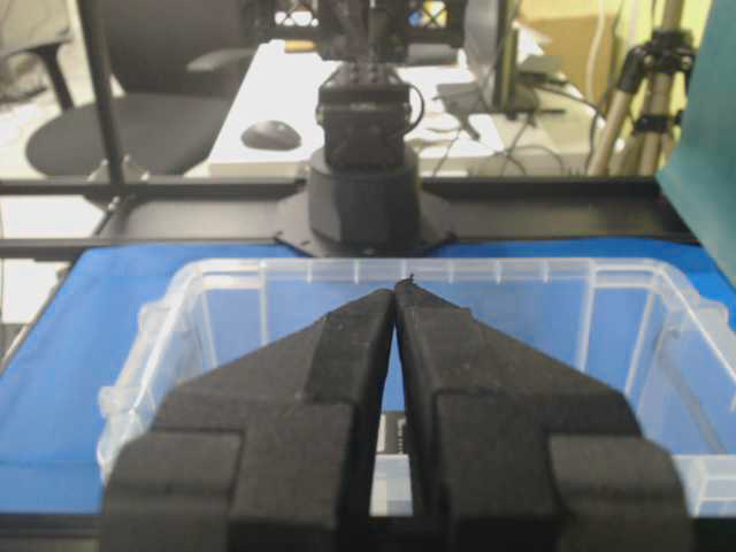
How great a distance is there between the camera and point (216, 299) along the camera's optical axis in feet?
1.59

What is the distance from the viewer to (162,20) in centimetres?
181.0

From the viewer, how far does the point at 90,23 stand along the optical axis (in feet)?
2.46

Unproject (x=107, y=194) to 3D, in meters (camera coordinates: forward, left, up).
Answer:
(0.845, 0.289, 0.104)

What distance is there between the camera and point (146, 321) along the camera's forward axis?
419mm

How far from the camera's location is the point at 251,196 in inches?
33.36

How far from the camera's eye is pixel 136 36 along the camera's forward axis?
183.2 centimetres

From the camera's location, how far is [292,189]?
33.41 inches

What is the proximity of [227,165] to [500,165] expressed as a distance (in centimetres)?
44.8

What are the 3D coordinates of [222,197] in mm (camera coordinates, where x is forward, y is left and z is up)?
(847, 160, 101)

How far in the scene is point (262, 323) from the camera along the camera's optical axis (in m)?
0.49

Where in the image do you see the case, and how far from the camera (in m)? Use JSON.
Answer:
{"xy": [220, 289], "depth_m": 0.482}
